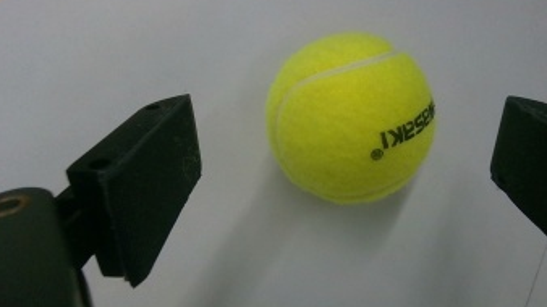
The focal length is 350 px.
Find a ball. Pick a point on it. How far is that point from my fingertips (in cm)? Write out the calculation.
Where the fingertips would meet: at (338, 128), depth: about 10.8 cm
Ball: at (350, 118), depth: about 11.1 cm
Ahead = object depth - fingertip depth = 11.1 - 10.8 = 0.3 cm
Right of the fingertips: about 0.4 cm
Down from the fingertips: about -0.3 cm
Straight-line distance = sqrt(ahead^2 + right^2 + down^2) = sqrt(0.3^2 + 0.4^2 + (-0.3)^2) = 0.6 cm
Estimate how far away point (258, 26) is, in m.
0.194
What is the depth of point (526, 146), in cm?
8.6
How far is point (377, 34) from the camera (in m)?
0.202
